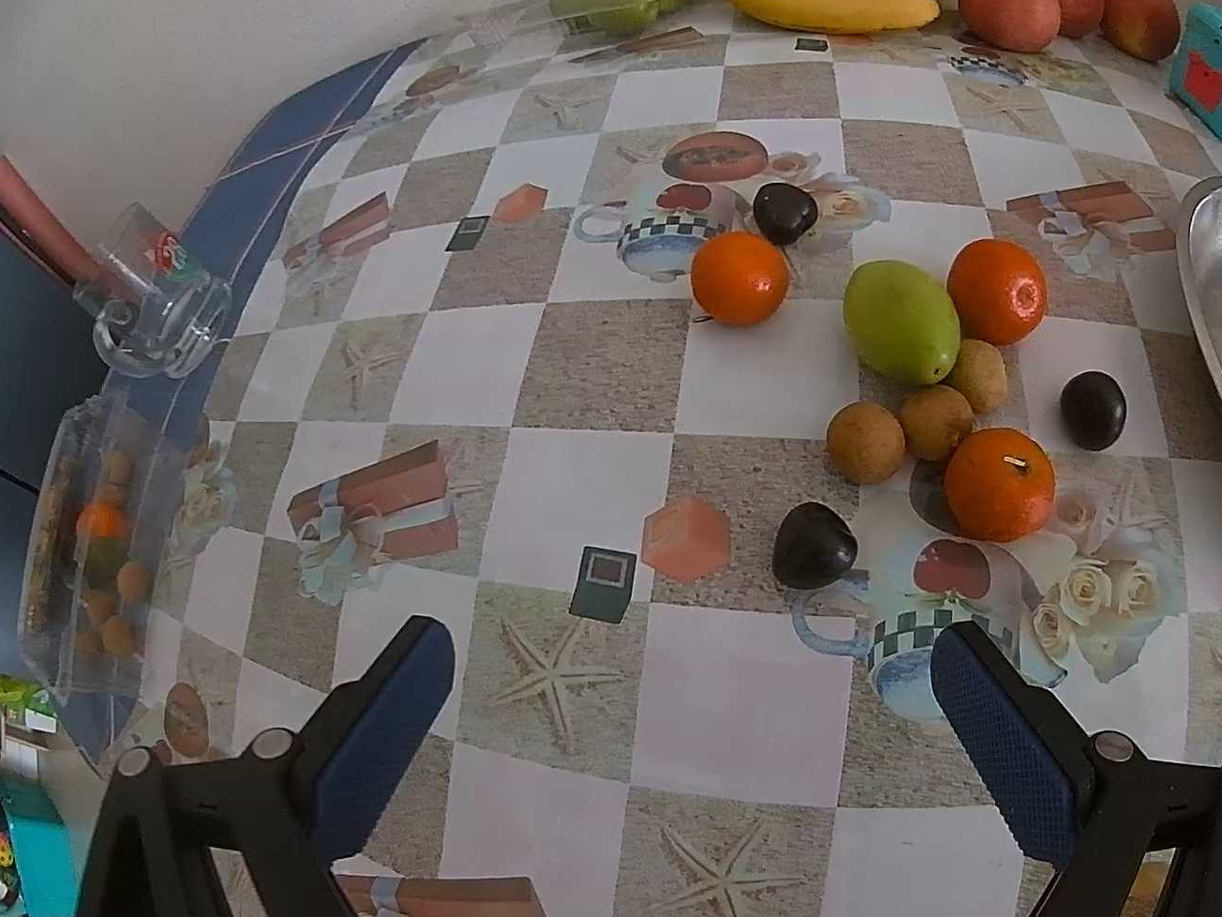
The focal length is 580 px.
Looking through the camera, the green fruit at (899,314) is about 17 centimetres away.
Edge to edge, the orange at (737,280) spans 4 centimetres.
The distance separating the green fruit at (899,314) and the dark fruit at (1091,403) is roughly 8 centimetres.
